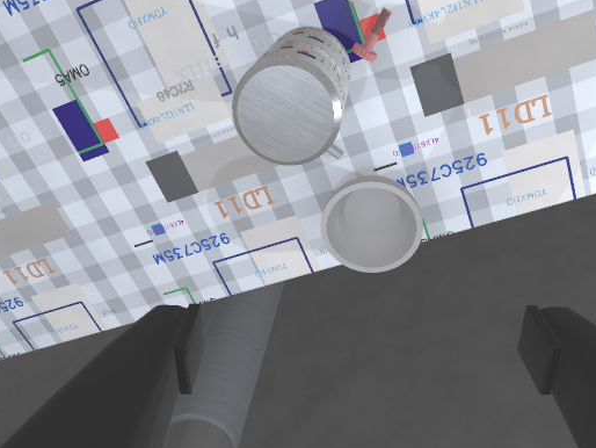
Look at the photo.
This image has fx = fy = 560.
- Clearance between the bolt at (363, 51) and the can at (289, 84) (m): 0.005 meters
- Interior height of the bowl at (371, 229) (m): 0.035 meters
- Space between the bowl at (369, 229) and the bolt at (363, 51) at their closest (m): 0.086 meters
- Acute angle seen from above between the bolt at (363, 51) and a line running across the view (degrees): 64°
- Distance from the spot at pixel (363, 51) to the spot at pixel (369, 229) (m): 0.153 meters
